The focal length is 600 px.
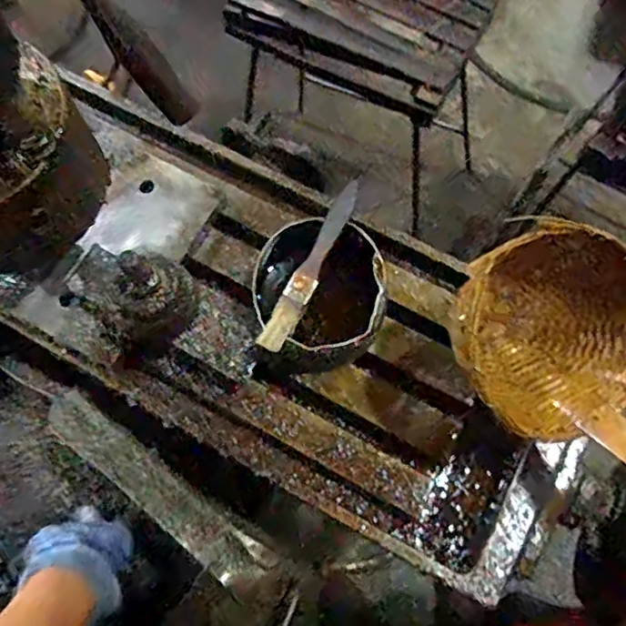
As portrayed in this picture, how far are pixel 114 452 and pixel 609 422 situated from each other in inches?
13.51

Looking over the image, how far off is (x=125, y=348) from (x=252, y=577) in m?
0.201

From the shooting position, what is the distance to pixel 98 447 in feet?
1.465

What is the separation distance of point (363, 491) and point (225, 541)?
0.110 metres

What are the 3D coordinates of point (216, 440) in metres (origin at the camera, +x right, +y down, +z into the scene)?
(-0.077, 0.101, 0.478)

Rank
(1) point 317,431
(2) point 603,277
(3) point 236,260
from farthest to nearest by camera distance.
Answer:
(3) point 236,260
(1) point 317,431
(2) point 603,277

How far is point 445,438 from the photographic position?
0.473m

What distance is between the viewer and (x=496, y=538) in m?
0.448

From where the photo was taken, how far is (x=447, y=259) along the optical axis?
51.5 centimetres

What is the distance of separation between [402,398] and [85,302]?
0.866ft

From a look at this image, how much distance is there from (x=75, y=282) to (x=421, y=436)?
29.9cm

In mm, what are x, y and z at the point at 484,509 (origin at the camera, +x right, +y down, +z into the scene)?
(129, 148, 456)

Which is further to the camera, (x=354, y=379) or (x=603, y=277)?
(x=354, y=379)

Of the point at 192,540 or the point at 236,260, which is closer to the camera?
the point at 192,540

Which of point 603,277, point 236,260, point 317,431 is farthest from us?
point 236,260

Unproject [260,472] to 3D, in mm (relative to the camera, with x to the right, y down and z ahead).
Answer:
(-40, 123, 464)

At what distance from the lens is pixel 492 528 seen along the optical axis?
17.74 inches

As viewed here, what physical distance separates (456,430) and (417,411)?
1.31 inches

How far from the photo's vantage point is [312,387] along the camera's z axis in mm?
483

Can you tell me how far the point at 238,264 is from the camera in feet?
1.708

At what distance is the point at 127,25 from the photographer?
0.582m

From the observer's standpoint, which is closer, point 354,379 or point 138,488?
point 138,488

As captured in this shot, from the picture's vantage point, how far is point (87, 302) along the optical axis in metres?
0.481
